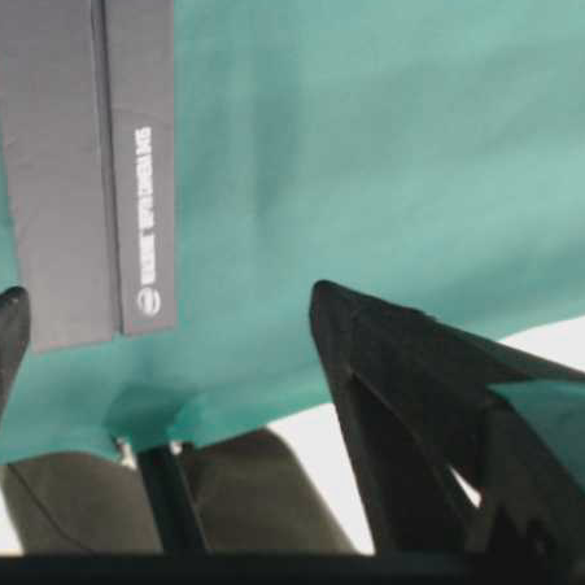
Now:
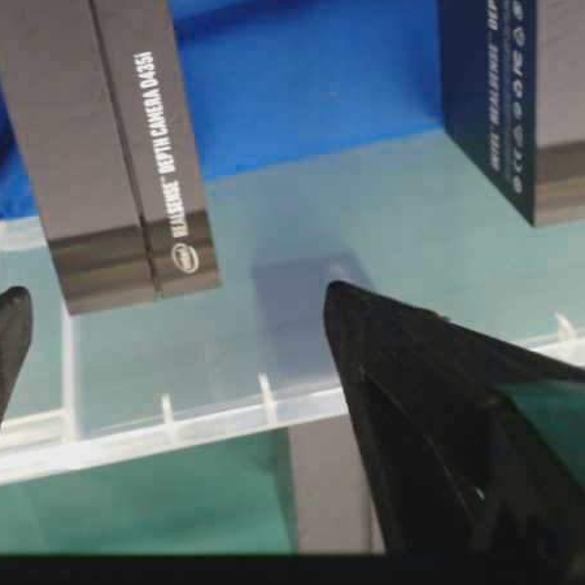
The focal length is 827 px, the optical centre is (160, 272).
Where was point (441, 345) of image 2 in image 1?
on the gripper
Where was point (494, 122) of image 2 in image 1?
out of view
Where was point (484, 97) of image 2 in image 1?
out of view
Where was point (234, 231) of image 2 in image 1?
out of view
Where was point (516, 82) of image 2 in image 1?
out of view
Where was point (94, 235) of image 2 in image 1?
out of view
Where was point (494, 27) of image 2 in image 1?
out of view
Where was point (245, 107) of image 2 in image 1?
out of view
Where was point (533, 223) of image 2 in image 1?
out of view
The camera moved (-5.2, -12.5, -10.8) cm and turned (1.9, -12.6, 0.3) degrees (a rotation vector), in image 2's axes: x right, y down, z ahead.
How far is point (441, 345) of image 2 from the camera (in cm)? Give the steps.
In image 1: it moves with the camera, so can't triangulate
Estimated depth ≈ 11.8 cm
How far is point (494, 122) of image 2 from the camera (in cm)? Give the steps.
In image 1: out of view, so can't triangulate
Estimated depth ≈ 28.8 cm
